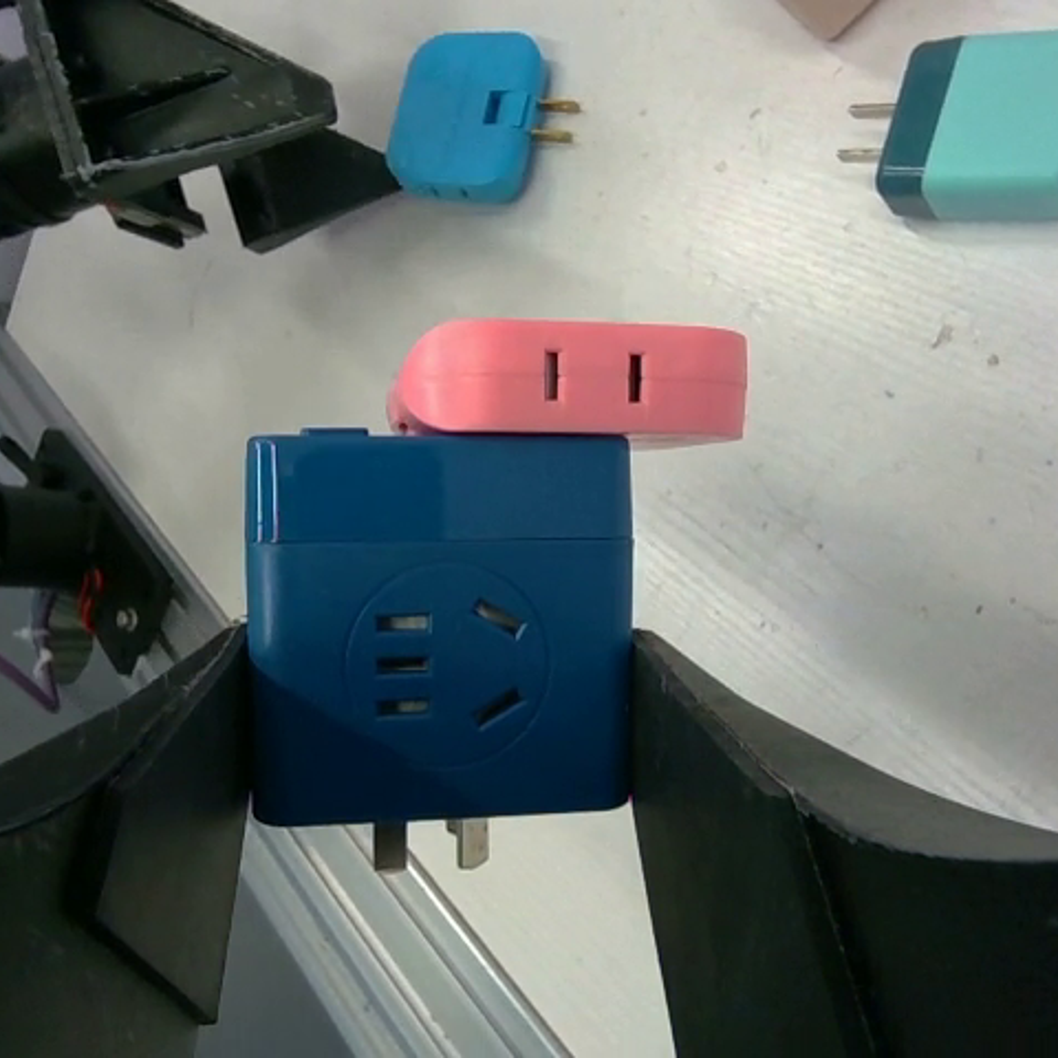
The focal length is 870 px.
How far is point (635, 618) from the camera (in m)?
0.303
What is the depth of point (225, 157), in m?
0.282
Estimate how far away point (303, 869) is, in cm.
40.8
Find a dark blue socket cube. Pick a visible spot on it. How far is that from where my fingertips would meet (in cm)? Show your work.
Where the fingertips would meet: pixel (443, 647), depth ≈ 14.9 cm
Dark blue socket cube: pixel (439, 629), depth ≈ 12.7 cm
Forward = object depth − fingertip depth = 12.7 − 14.9 = -2.2 cm
Right of the fingertips ≈ 0.0 cm
Down from the fingertips ≈ -0.5 cm
Straight-line distance = √(forward² + right² + down²) = √((-2.2)² + 0.0² + (-0.5)²) = 2.3 cm
